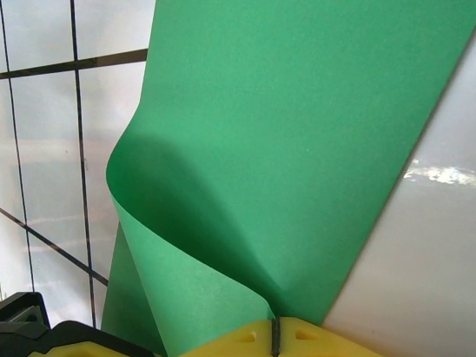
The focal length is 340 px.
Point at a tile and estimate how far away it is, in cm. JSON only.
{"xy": [44, 97], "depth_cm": 18.1}
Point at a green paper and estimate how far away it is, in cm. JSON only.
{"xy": [262, 151], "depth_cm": 8.8}
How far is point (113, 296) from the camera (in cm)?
15.9
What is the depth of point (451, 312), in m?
0.07
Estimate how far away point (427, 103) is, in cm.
6.4
